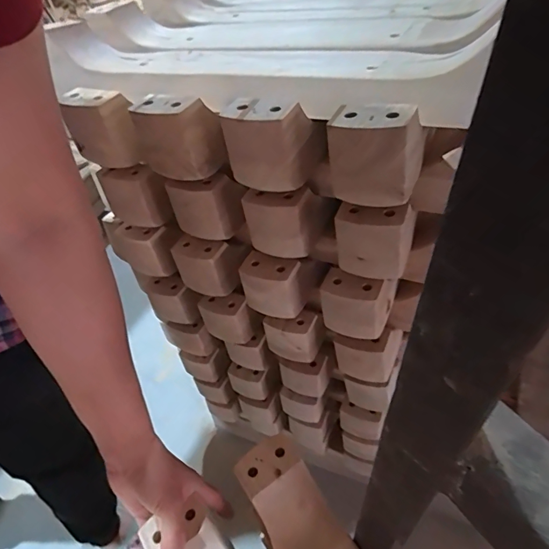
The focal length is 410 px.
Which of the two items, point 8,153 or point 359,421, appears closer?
point 8,153

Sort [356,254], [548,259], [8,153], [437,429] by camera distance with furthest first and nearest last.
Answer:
1. [356,254]
2. [8,153]
3. [437,429]
4. [548,259]

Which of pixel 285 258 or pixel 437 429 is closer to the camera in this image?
pixel 437 429

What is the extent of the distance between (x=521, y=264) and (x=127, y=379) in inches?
12.73

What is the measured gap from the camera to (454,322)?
0.14 meters

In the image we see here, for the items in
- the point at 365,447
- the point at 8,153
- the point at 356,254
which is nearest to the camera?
the point at 8,153

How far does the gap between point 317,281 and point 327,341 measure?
13.6cm

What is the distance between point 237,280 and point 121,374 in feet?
0.77

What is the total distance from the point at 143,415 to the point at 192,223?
21.7 centimetres

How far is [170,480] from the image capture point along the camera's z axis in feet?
1.20

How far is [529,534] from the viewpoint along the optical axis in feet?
0.53

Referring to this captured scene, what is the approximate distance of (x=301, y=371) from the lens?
1.847 feet

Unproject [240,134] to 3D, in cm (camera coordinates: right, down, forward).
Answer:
(-3.0, -12.2, 35.9)

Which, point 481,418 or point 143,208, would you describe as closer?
point 481,418

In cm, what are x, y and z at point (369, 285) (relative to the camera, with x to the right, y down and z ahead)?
(9.8, 1.2, 42.1)

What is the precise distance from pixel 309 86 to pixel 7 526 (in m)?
1.08

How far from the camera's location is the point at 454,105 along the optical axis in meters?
0.31

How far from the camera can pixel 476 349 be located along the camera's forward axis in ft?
0.44

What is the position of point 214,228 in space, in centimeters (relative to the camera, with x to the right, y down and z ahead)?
(-6.9, -5.2, 47.2)

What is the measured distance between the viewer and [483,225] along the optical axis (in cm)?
11.0

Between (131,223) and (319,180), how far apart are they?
24.8cm

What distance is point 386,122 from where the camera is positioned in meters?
0.29

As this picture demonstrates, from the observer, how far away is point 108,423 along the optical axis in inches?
13.54
